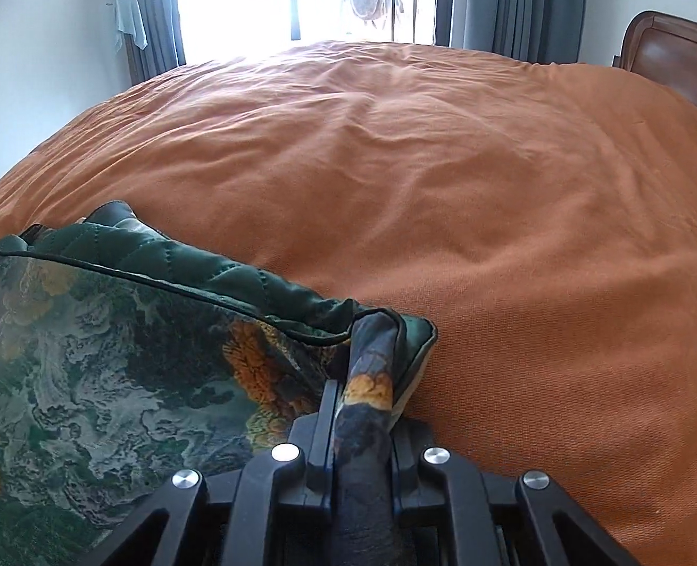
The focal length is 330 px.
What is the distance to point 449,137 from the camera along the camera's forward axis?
0.307m

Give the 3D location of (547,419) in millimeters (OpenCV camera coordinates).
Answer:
(86, 58, 114)

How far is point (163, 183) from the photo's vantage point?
25.5 cm

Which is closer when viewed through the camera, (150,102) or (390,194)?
(390,194)

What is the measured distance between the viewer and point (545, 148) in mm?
312

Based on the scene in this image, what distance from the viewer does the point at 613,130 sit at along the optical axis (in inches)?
15.58

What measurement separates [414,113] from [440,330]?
318 millimetres

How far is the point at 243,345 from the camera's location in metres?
0.130

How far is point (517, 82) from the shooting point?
57.0cm

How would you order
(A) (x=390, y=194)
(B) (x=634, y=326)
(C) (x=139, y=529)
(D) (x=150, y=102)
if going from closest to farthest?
1. (C) (x=139, y=529)
2. (B) (x=634, y=326)
3. (A) (x=390, y=194)
4. (D) (x=150, y=102)

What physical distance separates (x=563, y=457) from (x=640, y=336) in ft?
0.329

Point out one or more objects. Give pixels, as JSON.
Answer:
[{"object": "garment", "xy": [73, 389]}]

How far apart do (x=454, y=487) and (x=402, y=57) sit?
90.8 centimetres

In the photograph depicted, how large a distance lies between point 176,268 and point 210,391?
6.2cm

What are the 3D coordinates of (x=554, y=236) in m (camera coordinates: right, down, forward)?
(0.146, -0.035, 0.199)

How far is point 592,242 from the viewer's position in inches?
7.68

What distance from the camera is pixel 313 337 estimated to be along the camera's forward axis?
13.0 cm

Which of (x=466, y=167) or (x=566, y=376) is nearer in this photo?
(x=566, y=376)
